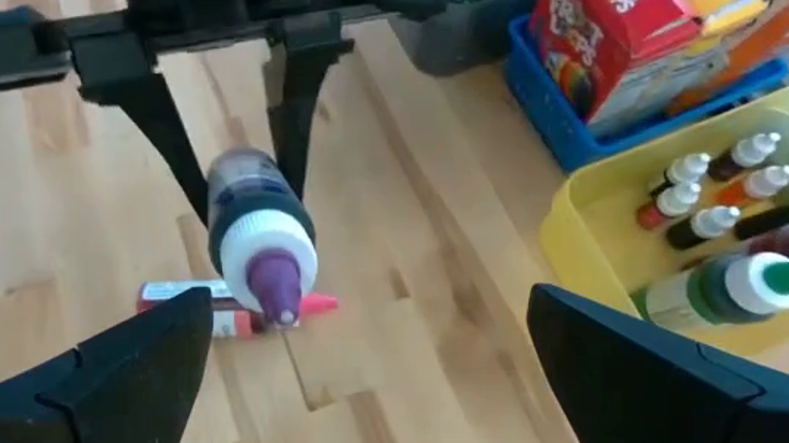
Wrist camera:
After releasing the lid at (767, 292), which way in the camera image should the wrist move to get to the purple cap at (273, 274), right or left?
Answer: Left
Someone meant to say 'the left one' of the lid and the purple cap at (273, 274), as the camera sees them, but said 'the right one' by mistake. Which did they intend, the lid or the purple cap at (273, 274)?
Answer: The purple cap
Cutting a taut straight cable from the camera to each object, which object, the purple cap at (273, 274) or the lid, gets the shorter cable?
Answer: The purple cap
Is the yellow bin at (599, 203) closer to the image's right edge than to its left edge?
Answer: Yes
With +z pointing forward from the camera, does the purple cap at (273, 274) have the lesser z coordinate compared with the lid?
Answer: Yes
